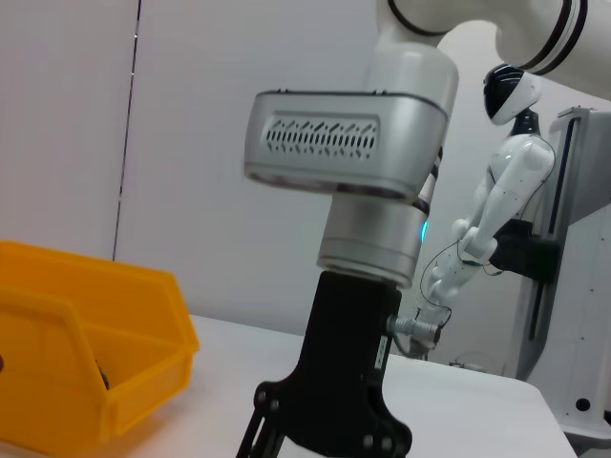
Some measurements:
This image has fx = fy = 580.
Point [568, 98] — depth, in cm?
around 222 cm
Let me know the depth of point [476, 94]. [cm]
around 222 cm
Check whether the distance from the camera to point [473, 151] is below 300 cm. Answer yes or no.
yes
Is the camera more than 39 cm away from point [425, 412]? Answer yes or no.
yes
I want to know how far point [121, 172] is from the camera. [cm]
around 84 cm
